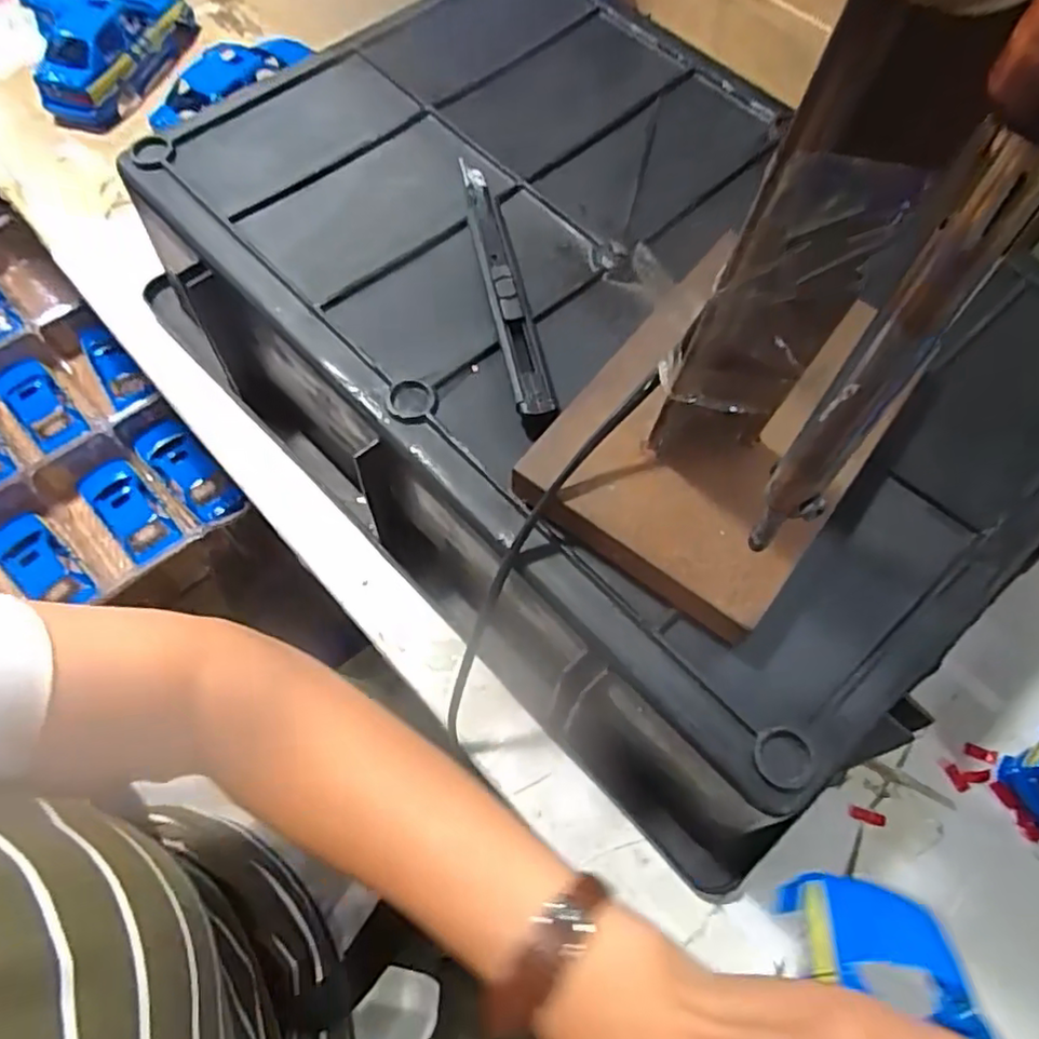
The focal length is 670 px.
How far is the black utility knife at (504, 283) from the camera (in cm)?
28.9
